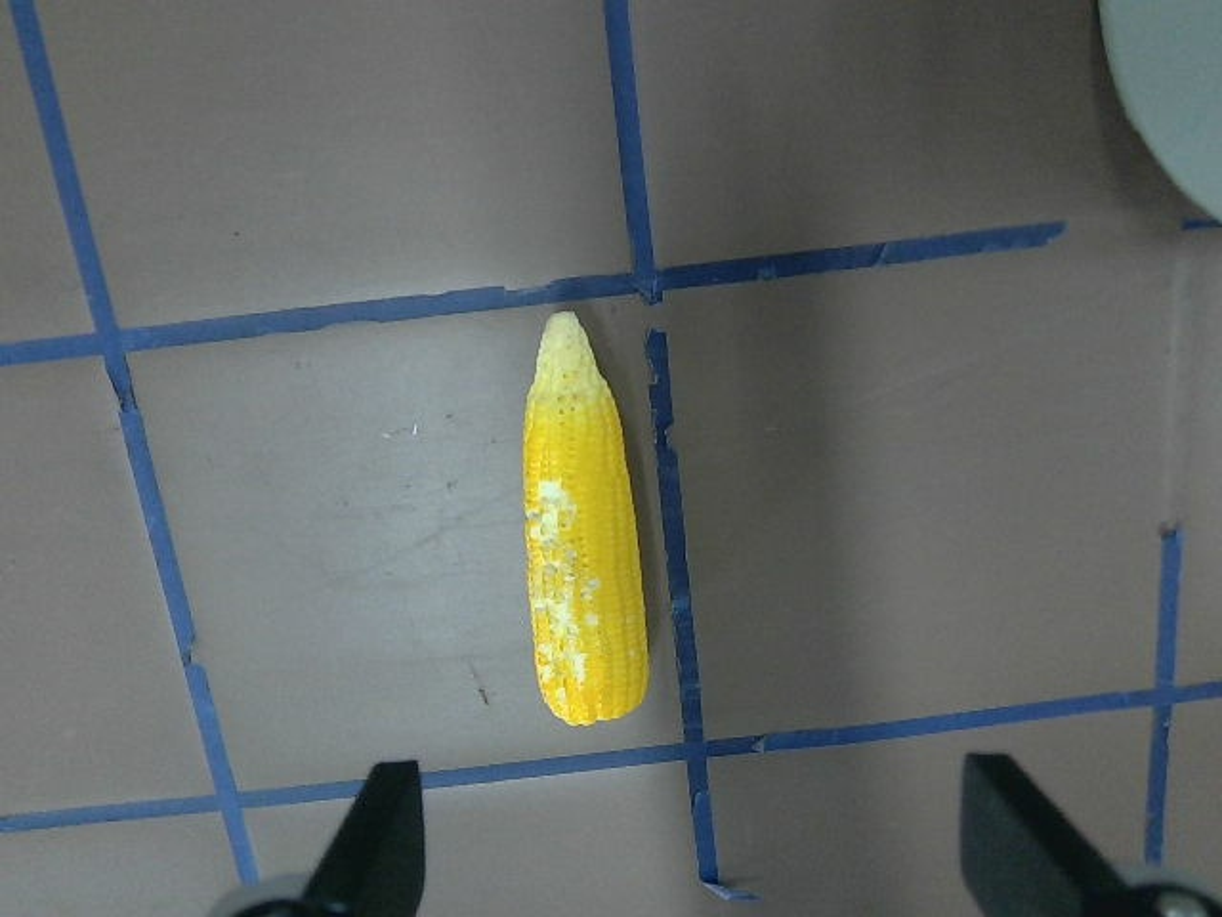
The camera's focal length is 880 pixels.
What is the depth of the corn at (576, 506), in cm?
39.7
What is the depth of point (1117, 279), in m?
0.39
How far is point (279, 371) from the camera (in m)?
0.40
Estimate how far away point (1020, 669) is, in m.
0.45
